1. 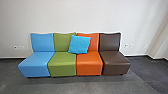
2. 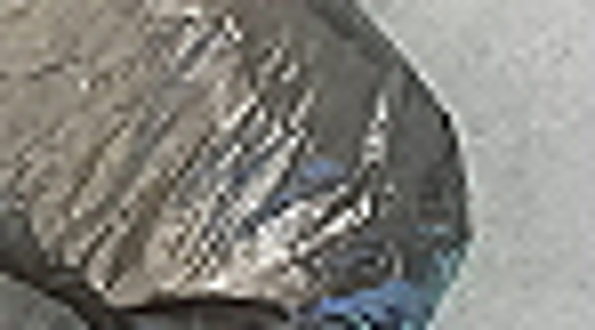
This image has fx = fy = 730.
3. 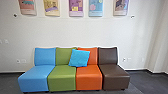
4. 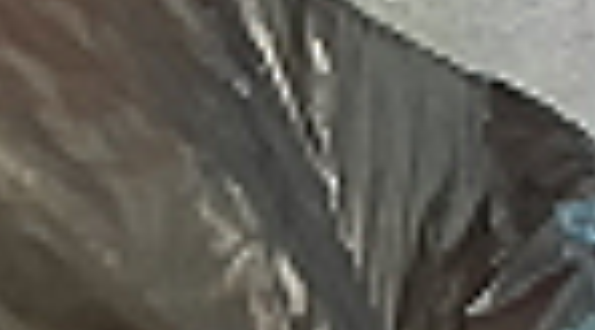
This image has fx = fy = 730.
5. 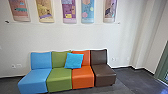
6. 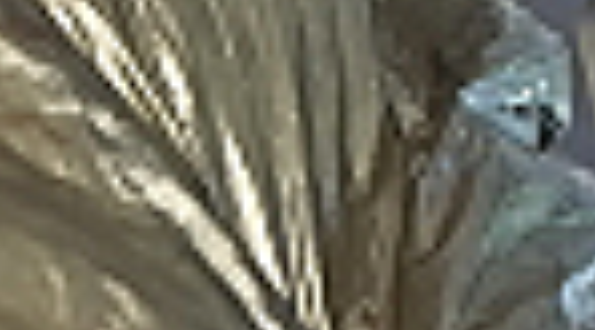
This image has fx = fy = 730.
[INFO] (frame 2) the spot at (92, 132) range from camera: 13.0in
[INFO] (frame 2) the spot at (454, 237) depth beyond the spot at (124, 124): 4.6in
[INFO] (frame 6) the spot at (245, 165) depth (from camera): 5.4in
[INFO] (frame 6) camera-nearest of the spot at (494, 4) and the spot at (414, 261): the spot at (414, 261)
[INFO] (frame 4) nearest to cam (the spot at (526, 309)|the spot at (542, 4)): the spot at (526, 309)
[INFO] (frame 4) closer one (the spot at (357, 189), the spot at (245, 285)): the spot at (245, 285)
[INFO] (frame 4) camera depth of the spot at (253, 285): 4.9in
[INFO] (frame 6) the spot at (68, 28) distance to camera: 5.5in
